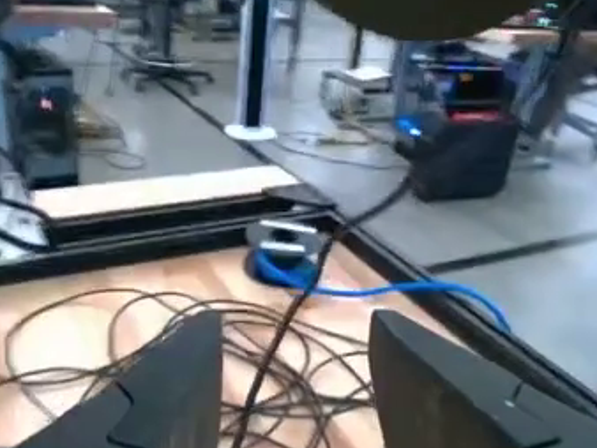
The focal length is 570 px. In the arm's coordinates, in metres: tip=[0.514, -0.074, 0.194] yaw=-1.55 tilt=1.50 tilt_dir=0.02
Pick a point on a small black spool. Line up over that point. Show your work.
Small black spool: at (285, 238)
Spot straight below the gripper: below the picture
Gap right in the picture ≈ 0.030 m
Gap up in the picture ≈ 0.378 m
Picture right, in the arm's axes = (cos(yaw), sin(yaw)) = (cos(-1.55), sin(-1.55)) = (0.021, -1.000)
Picture up, in the arm's axes = (-sin(yaw), cos(yaw)) = (1.000, 0.021)
Move = gap right * picture right + gap up * picture up = 0.030 * (0.021, -1.000) + 0.378 * (1.000, 0.021) = (0.379, -0.022) m
Goal = tip + move = (0.514, -0.074) + (0.379, -0.022) = (0.893, -0.096) m
Distance to move = sqrt(0.379^2 + (-0.022)^2) = 0.380 m
Lined up before the move (within 0.02 m)? 0.380 >= 0.02, so no
